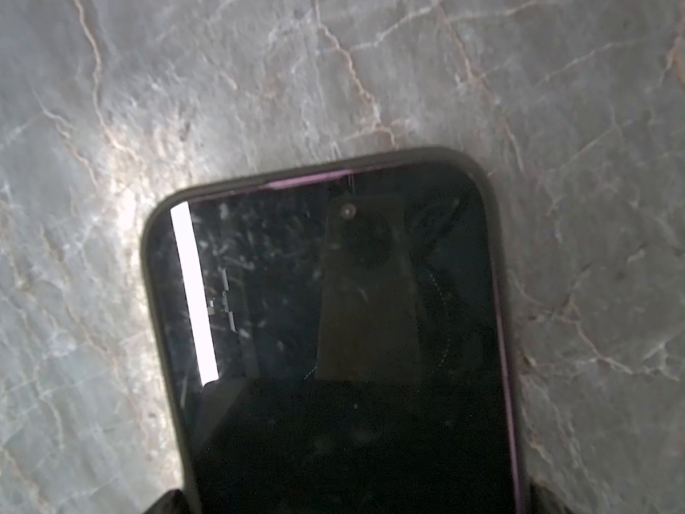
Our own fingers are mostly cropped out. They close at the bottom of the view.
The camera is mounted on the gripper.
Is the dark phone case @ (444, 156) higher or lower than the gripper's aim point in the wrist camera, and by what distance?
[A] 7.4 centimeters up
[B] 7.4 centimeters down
A
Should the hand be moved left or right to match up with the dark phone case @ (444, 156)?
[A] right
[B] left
A
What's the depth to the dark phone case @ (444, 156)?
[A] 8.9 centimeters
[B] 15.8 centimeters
A
